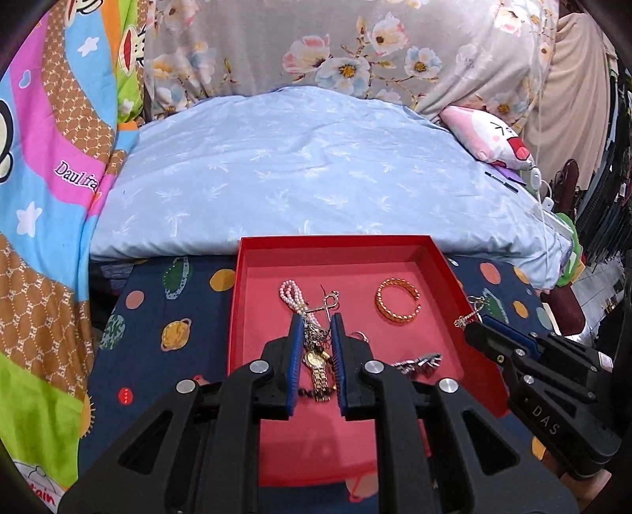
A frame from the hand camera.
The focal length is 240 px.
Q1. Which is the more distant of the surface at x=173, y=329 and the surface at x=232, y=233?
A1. The surface at x=232, y=233

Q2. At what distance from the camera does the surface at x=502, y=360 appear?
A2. 4.2 inches

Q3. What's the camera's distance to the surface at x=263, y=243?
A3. 10.6 inches

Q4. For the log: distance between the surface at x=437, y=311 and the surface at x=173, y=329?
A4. 12.3 inches

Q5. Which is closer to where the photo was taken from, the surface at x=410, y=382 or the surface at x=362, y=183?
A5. The surface at x=410, y=382

